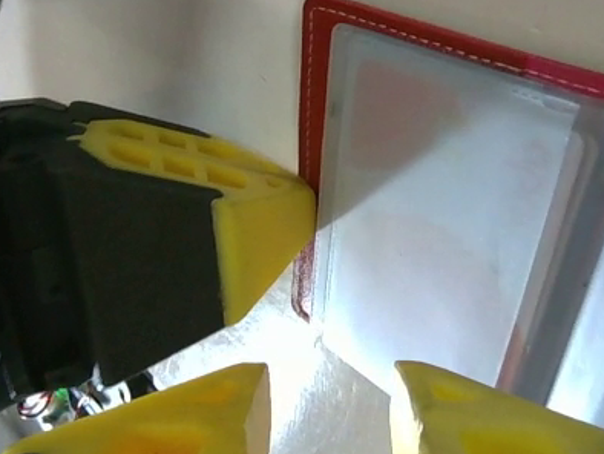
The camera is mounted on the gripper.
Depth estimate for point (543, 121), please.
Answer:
11.1 cm
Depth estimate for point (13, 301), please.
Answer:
14.2 cm
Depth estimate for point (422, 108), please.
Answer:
12.9 cm
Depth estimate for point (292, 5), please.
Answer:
15.5 cm
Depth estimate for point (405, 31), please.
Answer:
13.0 cm
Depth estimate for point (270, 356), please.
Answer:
23.0 cm
